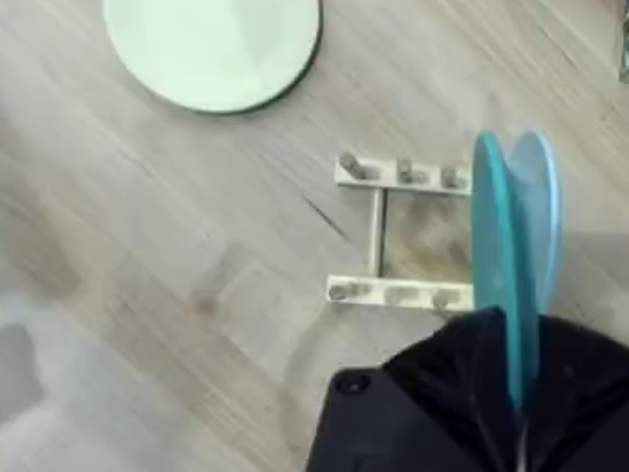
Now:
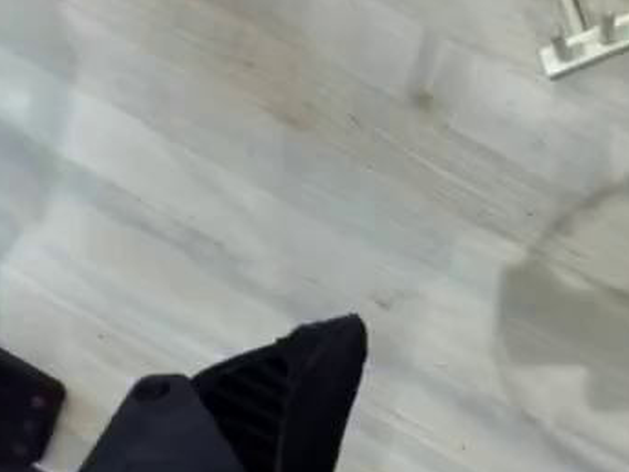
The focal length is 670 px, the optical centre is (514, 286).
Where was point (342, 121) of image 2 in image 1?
[110, 303]
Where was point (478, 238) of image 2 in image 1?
[228, 461]
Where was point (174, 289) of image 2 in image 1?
out of view
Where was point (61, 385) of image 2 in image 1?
out of view
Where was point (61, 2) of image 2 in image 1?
out of view
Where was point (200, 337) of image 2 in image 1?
out of view
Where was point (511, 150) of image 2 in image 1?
[288, 382]
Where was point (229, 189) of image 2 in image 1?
out of view
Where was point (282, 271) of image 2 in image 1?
out of view
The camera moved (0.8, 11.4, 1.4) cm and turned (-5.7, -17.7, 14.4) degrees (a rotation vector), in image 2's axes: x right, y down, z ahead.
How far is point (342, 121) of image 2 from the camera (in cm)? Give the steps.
Match in image 1: (110, 303)
Lens distortion: small
Corrected for the turn = (110, 303) rotated by (5.7, 17.7, -14.4) degrees = (360, 302)
Disparity in y = 302 − 121 = 181 px
Pixels from centre = 302 − 286 = 16 px
Depth = (focal length × move down − pixels from centre × move ahead) / disparity = (670 × 11.4 − 16 × 1.4) / 181 = (7638 − 22.4) / 181 = 7615.6 / 181 = 42.1 cm
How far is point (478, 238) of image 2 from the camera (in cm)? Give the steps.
Match in image 1: (228, 461)
Lens distortion: small
Corrected for the turn = (228, 461) rotated by (5.7, 17.7, -14.4) degrees = (491, 417)
Disparity in y = 417 − 238 = 179 px
Pixels from centre = 417 − 286 = 131 px
Depth = (focal length × move down − pixels from centre × move ahead) / disparity = (670 × 11.4 − 131 × 1.4) / 179 = (7638 − 183.4) / 179 = 7454.6 / 179 = 41.6 cm
